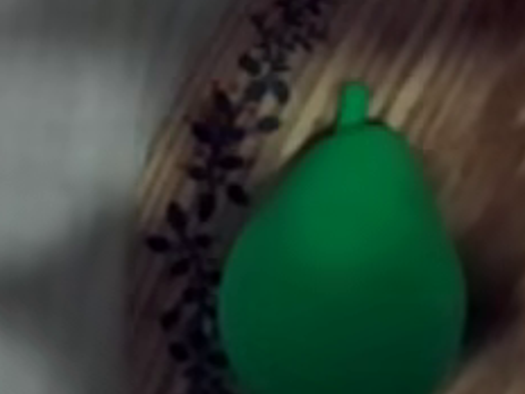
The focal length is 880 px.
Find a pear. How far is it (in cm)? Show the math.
Position in the image: (347, 290)
Edge pixels: (257, 206), (459, 356)
Apparent size = √((459 − 257)² + (356 − 206)²) = 252 px
True size ≈ 6.2 cm
Distance from the camera = focal length × true size / apparent size = 880 × 6.2 / 252 = 21.7 cm
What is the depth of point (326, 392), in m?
0.215
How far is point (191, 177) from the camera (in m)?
0.253
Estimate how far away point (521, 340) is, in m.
0.258
